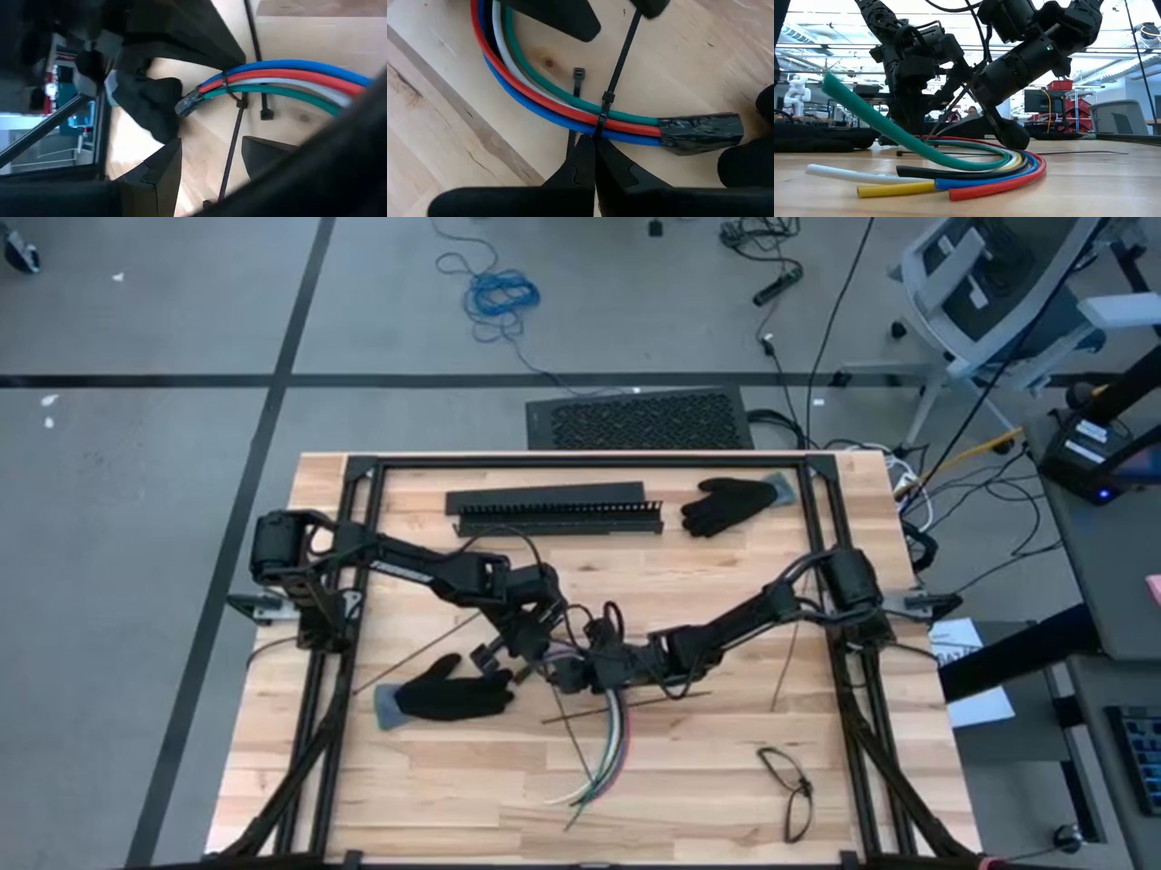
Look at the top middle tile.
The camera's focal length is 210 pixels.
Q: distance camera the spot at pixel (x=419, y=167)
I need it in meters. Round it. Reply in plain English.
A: Measured from the camera, the spot at pixel (x=419, y=167) is 0.12m away.
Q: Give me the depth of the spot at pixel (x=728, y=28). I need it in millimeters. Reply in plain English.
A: The estimated depth of the spot at pixel (x=728, y=28) from the camera is 119mm.
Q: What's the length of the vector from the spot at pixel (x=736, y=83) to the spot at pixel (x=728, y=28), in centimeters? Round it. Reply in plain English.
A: The distance separating the spot at pixel (x=736, y=83) and the spot at pixel (x=728, y=28) is roughly 3cm.
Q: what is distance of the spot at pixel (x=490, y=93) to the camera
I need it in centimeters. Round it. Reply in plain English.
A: The camera sees the spot at pixel (x=490, y=93) at a depth of 12cm.
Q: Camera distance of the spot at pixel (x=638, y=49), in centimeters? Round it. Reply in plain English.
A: The camera is separated from the spot at pixel (x=638, y=49) by 12cm.
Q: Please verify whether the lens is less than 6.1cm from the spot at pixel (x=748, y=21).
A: No.
